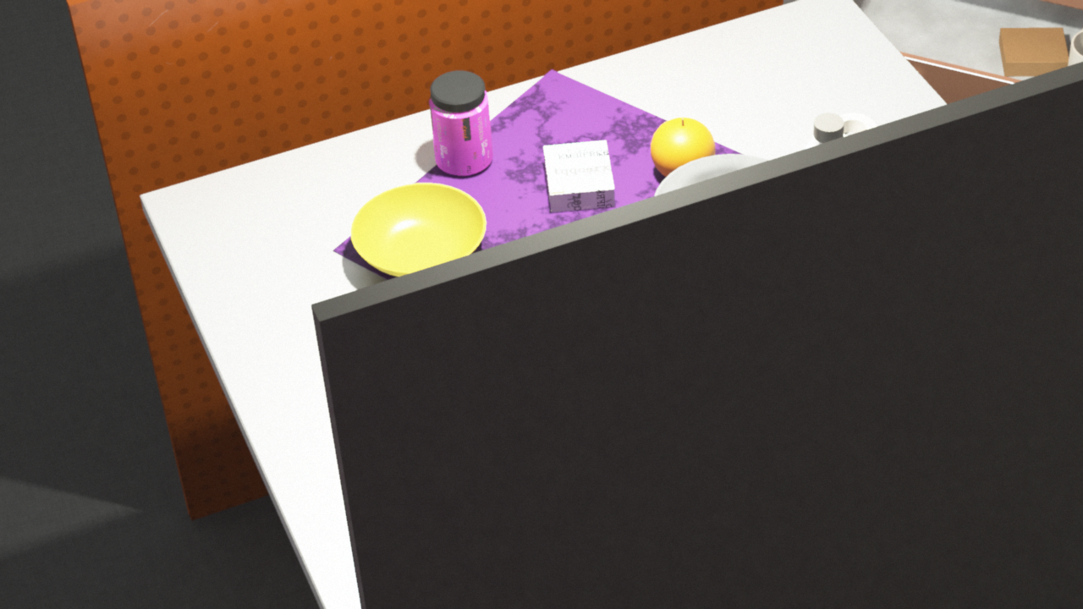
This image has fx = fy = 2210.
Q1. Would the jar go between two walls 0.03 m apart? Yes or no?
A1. no

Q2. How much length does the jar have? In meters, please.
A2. 0.12 m end to end.

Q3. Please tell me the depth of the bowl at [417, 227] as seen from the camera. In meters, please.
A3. Its depth is about 2.56 m.

